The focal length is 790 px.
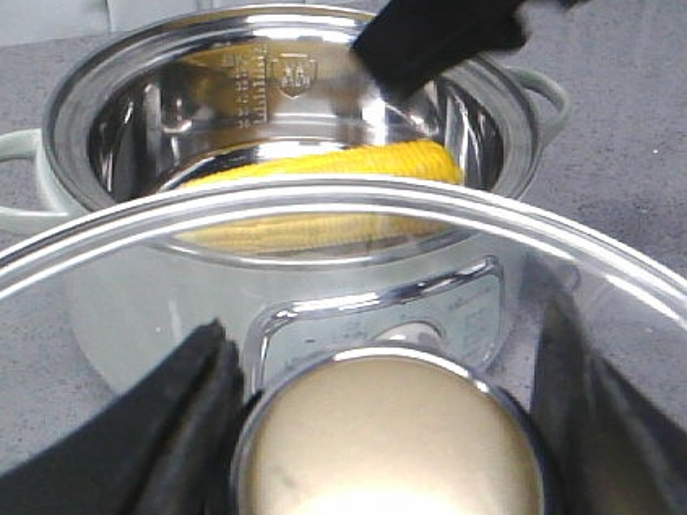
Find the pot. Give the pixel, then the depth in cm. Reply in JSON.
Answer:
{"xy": [95, 114], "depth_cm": 39.4}

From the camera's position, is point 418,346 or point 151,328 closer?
point 418,346

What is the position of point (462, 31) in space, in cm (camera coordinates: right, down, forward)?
(4.4, -8.3, 28.8)

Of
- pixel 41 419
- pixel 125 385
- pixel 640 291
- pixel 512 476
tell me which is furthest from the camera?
pixel 41 419

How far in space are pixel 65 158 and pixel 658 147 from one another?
1.530 ft

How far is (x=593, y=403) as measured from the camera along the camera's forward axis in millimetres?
100

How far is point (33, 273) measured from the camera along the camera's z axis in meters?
0.175

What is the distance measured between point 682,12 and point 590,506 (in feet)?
2.860

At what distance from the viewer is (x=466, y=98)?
0.433 metres

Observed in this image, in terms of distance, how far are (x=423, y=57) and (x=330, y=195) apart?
0.126m

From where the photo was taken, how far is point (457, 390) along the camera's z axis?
10.6cm

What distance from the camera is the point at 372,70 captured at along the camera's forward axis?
1.058 feet

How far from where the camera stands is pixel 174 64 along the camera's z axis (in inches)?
17.65

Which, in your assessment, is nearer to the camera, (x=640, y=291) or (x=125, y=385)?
(x=640, y=291)

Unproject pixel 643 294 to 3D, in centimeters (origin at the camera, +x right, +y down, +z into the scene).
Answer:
(7.0, 0.9, 18.1)

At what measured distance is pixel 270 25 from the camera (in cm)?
46.9

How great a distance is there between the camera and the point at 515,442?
101 mm

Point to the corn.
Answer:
(354,166)

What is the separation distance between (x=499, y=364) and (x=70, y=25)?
20.06 inches
